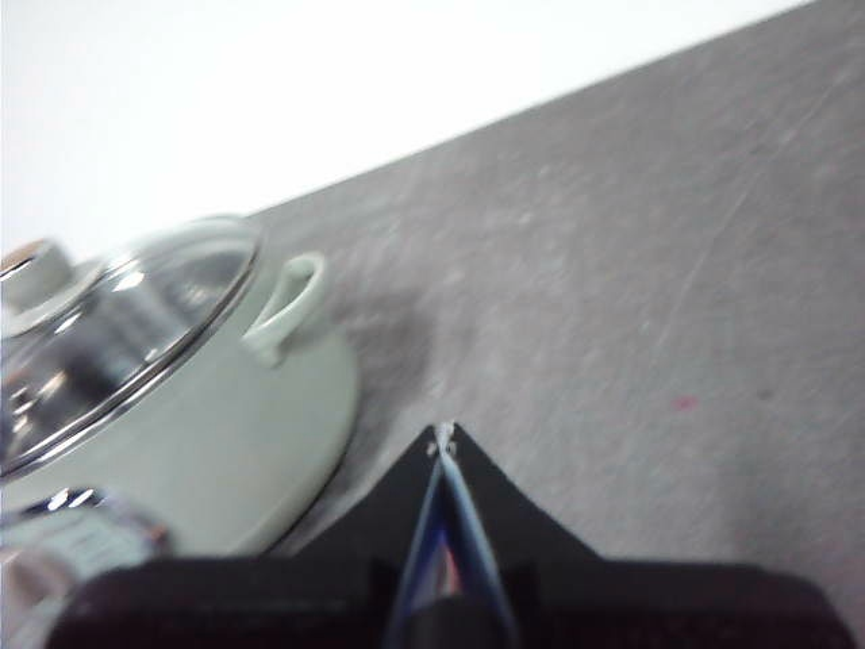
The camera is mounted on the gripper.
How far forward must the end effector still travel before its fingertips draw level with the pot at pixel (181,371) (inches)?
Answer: 5.8 in
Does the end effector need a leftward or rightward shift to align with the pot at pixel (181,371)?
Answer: Left
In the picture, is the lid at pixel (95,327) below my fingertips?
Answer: No
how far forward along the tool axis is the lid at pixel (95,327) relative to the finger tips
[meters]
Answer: 0.207 m
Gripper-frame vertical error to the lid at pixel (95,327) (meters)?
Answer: 0.056 m down
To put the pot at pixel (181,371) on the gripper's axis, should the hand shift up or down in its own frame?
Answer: Down
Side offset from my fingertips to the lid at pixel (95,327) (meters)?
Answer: 0.196 m to the left
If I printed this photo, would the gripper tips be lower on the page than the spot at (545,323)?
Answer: Yes
